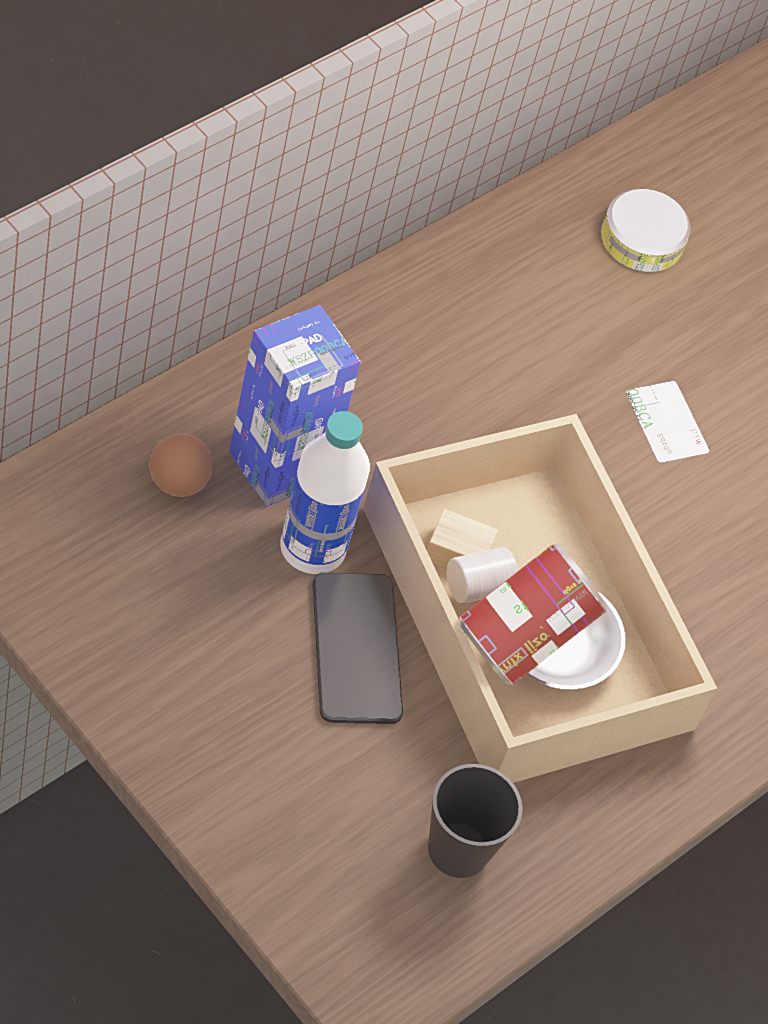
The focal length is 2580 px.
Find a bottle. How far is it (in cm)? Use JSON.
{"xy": [326, 497], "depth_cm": 221.0}
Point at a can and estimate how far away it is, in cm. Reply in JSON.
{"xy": [532, 614], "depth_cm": 217.4}
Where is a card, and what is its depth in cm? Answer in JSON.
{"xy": [667, 421], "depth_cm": 247.1}
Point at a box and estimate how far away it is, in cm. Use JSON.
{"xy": [289, 397], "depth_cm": 220.5}
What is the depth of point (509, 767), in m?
2.193
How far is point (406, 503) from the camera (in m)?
2.364
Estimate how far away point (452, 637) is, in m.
2.220
